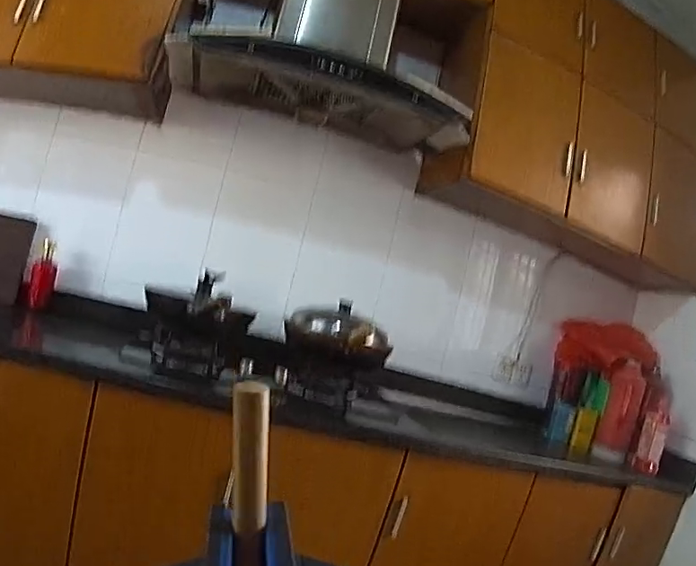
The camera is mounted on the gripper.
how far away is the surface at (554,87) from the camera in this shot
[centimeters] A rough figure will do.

169

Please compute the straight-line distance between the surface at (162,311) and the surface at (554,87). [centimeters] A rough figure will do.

143

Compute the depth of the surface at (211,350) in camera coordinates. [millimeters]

1434

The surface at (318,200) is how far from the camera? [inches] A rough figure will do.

73

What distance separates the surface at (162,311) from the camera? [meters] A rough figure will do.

1.38

